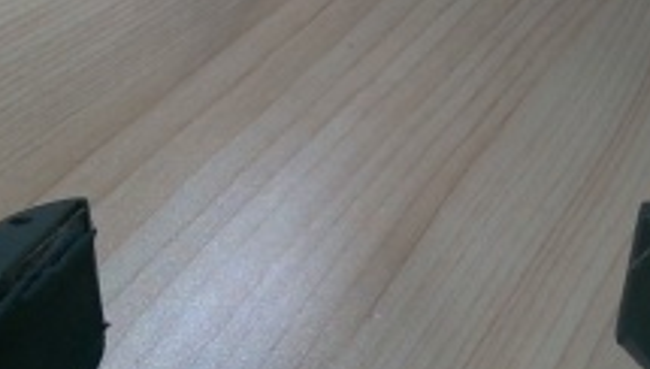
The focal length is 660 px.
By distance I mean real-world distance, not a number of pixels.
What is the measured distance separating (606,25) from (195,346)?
0.167 m

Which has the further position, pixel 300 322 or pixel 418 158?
pixel 418 158

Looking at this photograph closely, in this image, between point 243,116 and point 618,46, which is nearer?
point 243,116

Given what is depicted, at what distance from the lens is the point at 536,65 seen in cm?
20.1

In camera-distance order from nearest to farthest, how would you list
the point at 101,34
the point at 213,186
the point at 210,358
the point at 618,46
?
the point at 210,358 < the point at 213,186 < the point at 101,34 < the point at 618,46

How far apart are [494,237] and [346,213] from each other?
0.122 feet

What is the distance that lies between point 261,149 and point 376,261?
0.135 feet

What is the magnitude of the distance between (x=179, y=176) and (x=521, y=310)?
8.7cm

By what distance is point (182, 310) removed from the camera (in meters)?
0.138

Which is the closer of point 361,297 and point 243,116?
point 361,297

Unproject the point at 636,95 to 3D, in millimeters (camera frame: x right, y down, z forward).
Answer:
(93, -26, 199)

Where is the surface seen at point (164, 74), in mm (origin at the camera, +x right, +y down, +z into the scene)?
(-43, -29, 177)

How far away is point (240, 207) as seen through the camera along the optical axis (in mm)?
156

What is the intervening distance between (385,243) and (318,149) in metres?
0.031

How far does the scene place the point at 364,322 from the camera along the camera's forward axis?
143 millimetres

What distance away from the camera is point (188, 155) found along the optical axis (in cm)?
16.2

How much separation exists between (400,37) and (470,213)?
63mm

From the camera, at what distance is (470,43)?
0.662ft

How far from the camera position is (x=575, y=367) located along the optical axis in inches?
5.65

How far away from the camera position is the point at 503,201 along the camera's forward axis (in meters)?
0.168

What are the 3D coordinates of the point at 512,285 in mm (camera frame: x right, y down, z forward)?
(44, 24, 154)

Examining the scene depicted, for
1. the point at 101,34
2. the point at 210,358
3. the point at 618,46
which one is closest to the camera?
the point at 210,358

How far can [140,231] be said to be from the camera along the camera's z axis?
0.148m
